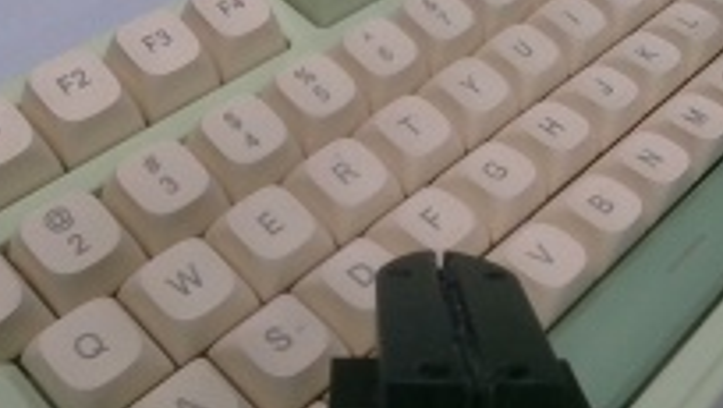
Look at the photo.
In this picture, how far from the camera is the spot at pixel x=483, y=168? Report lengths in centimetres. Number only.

15.5

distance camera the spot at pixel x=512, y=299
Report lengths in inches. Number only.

3.4

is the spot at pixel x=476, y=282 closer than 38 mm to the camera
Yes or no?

No

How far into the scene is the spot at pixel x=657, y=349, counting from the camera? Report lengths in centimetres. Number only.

13.5

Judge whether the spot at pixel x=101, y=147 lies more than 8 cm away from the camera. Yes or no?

Yes

